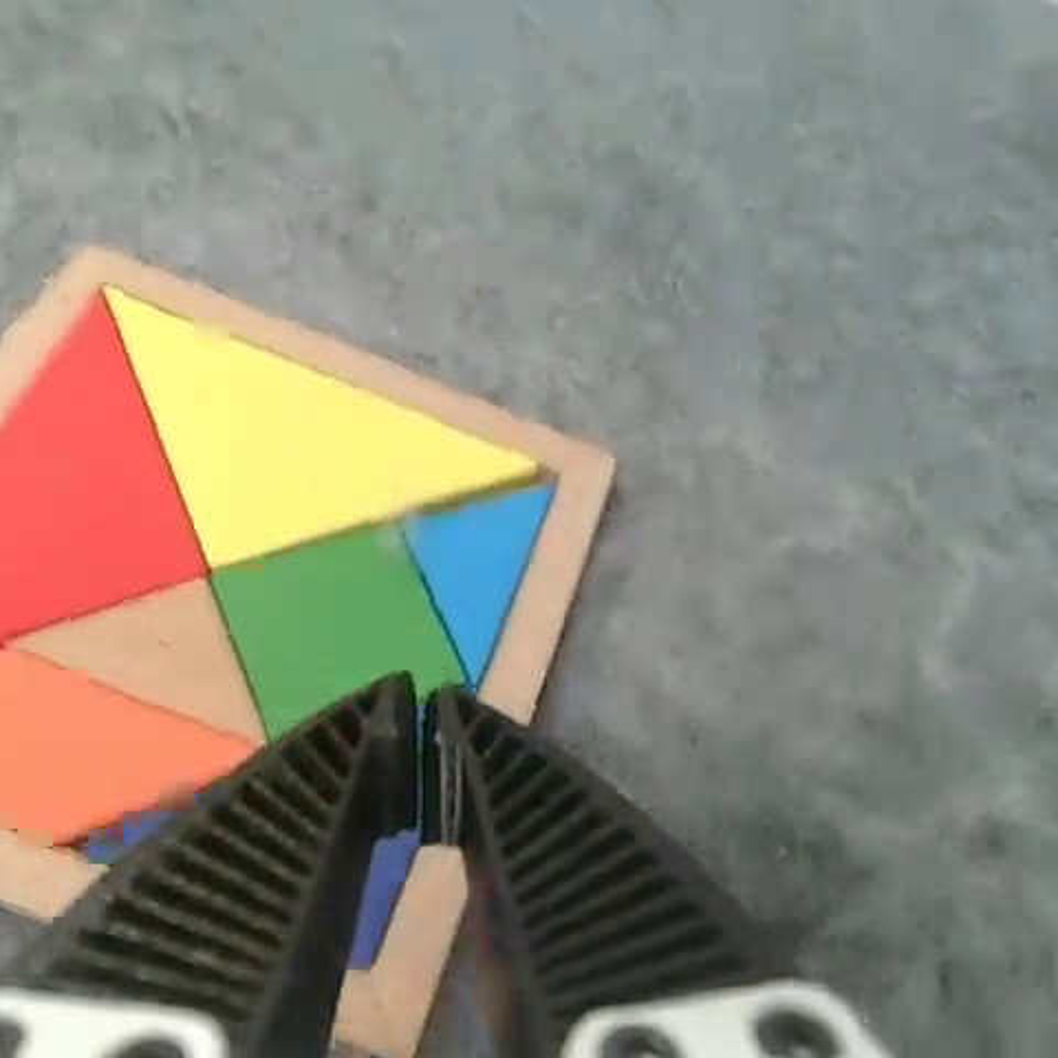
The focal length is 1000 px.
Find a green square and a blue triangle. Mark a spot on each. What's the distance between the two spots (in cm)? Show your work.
Green square: at (331, 616), depth ≈ 18.5 cm
Blue triangle: at (472, 549), depth ≈ 19.6 cm
Difference across the image ≈ 2.9 cm
Depth difference = 19.6 - 18.5 = 1.1 cm
Distance = √(difference across the image² + depth difference²) = √(2.9² + 1.1²) = 3.1 cm
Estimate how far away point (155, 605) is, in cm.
18.0
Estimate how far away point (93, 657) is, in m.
0.174
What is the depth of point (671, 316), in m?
0.234
